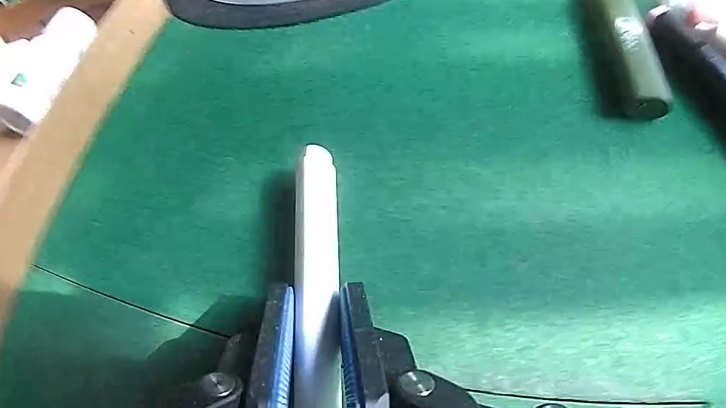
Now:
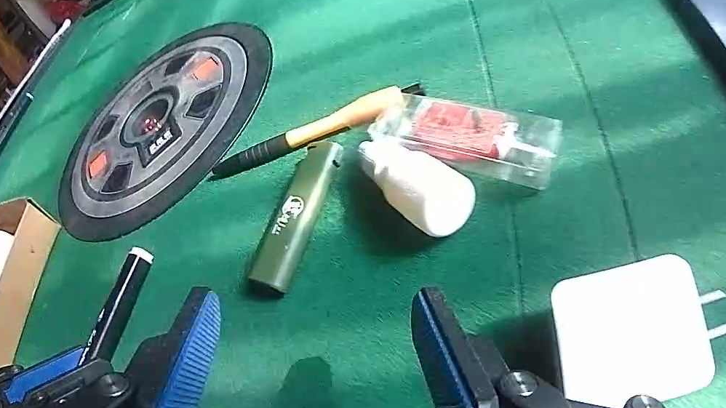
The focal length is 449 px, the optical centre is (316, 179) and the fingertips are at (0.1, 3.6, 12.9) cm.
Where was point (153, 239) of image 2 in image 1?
[366, 31]
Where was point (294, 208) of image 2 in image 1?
[629, 29]
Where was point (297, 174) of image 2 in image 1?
[601, 1]
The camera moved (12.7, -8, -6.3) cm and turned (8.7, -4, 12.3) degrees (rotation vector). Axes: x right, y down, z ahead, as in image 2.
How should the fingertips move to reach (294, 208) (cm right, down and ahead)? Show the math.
Match in image 1: (629, 29)
Lens distortion: too large to triangulate
Depth by eye: about 20.9 cm
Right of the camera = (x - centre x) * depth / focal length = (294 - 316) * 20.9 / 449 = -1.0 cm
Down from the camera = (y - centre y) * depth / focal length = (208 - 179) * 20.9 / 449 = 1.3 cm
Offset = (right, down, depth) - fingertips = (-1.0, 1.3, 20.9) - (0.1, 3.6, 12.9) = (-1.1, -2.3, 8.0) cm
Would closing now pinch that exact spot? no
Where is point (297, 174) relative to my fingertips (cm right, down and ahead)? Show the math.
Match in image 1: (601, 1)
Lens distortion: too large to triangulate
Depth by eye: about 22.2 cm
Right of the camera = (x - centre x) * depth / focal length = (297 - 316) * 22.2 / 449 = -0.9 cm
Down from the camera = (y - centre y) * depth / focal length = (174 - 179) * 22.2 / 449 = -0.2 cm
Offset = (right, down, depth) - fingertips = (-0.9, -0.2, 22.2) - (0.1, 3.6, 12.9) = (-1.0, -3.8, 9.3) cm
Would closing now pinch that exact spot? no
